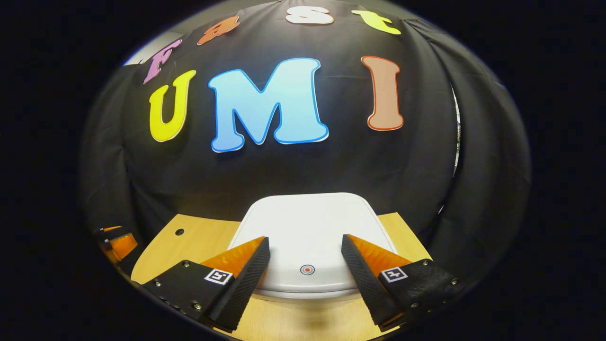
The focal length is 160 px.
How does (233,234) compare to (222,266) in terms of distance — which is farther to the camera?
(233,234)

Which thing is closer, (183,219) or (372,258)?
(372,258)

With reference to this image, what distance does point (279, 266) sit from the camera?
0.415ft

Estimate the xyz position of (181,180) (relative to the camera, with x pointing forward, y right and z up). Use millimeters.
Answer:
(476, -508, -27)

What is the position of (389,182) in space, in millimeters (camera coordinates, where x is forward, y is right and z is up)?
(499, 324, -30)

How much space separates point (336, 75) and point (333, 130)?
19.1cm

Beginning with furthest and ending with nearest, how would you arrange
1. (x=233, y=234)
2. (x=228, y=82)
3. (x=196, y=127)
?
1. (x=233, y=234)
2. (x=196, y=127)
3. (x=228, y=82)

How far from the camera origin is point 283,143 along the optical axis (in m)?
0.410

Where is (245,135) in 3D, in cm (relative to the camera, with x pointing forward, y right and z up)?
(39.8, -16.5, 13.0)

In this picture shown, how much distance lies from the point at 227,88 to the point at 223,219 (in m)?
0.577

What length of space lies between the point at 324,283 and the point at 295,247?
0.205 ft

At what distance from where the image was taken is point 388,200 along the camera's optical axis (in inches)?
21.02

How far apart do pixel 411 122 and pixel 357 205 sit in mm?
432

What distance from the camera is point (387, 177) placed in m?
0.491

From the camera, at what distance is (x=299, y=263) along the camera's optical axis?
0.131 m

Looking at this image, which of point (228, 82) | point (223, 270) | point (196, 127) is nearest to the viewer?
point (223, 270)

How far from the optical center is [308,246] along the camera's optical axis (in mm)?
157

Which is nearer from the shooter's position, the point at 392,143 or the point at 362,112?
the point at 362,112

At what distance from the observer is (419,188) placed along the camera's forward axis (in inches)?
18.92

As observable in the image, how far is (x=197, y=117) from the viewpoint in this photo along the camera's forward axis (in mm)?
374

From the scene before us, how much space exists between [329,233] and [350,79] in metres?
0.441

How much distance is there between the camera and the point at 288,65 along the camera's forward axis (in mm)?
315

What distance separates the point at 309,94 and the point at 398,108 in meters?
0.296
